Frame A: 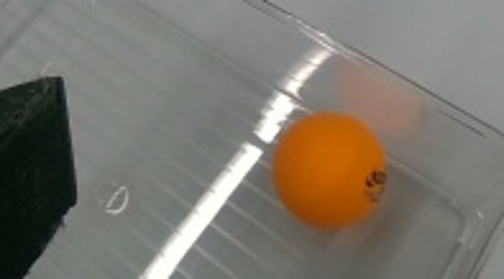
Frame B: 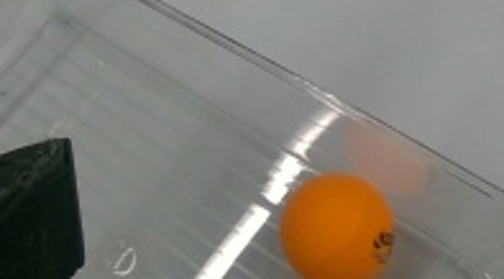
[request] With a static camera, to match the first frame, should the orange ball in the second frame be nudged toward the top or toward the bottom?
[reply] toward the top
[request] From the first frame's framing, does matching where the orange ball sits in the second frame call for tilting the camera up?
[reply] yes
